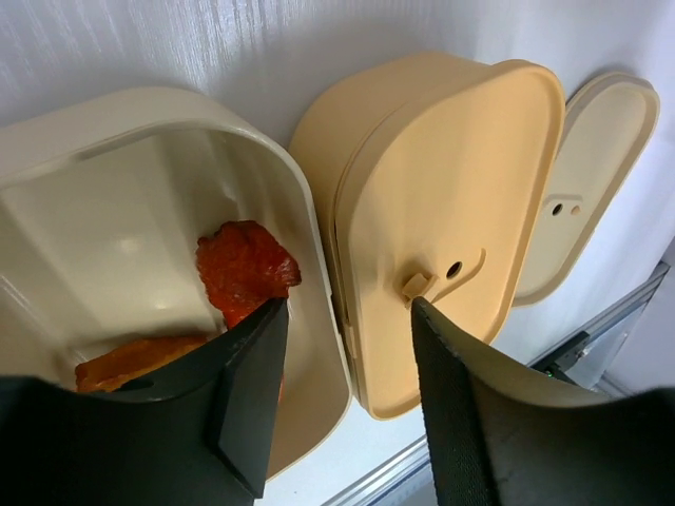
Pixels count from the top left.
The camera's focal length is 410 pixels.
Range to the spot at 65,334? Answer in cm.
Approximately 14.7 cm.
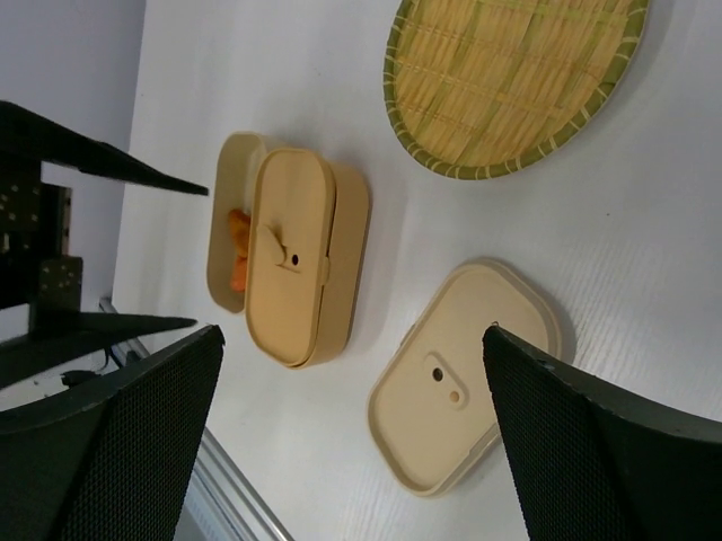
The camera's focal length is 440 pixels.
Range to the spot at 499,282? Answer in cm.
Approximately 29.4 cm.
